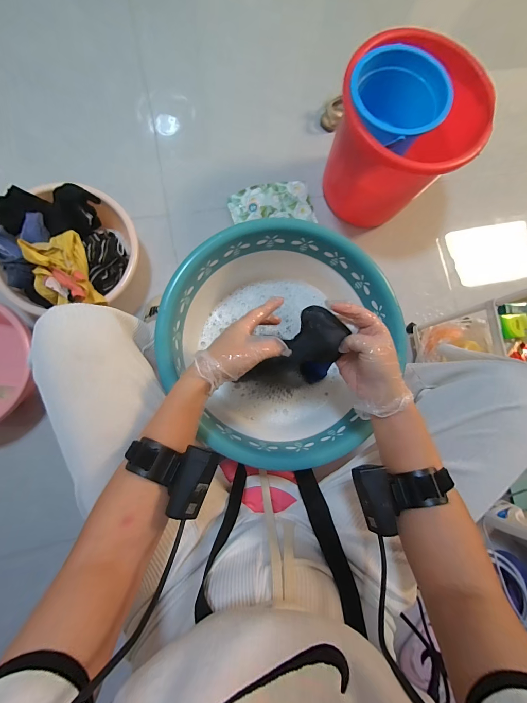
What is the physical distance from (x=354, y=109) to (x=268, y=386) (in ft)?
1.901

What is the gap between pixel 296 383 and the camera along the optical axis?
553 millimetres

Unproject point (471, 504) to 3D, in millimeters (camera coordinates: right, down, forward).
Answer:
(260, 191, 372)

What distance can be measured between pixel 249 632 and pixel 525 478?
4.274ft

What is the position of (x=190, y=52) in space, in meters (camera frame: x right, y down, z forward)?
(-0.356, -1.452, 1.442)

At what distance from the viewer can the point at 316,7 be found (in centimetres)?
134.6

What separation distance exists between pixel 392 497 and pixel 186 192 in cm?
90.3

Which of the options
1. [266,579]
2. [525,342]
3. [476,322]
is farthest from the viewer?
[476,322]

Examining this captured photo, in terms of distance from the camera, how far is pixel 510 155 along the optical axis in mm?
1015

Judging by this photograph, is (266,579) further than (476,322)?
No

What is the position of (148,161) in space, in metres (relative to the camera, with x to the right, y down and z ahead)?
(-0.328, -0.544, 0.851)

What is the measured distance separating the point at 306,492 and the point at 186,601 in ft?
0.709

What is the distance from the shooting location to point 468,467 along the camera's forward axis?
1.237 ft

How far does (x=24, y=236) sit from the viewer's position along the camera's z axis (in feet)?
2.248

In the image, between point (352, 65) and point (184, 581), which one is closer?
point (184, 581)

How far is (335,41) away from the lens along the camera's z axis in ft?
4.742

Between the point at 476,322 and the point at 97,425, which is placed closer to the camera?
the point at 97,425

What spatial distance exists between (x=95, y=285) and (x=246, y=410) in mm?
460

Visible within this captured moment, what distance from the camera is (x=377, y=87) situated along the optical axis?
65.3 cm

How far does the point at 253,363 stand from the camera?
346 millimetres

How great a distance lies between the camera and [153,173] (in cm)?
84.7

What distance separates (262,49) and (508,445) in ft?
6.484

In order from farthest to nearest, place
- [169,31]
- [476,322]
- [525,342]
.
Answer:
1. [169,31]
2. [476,322]
3. [525,342]
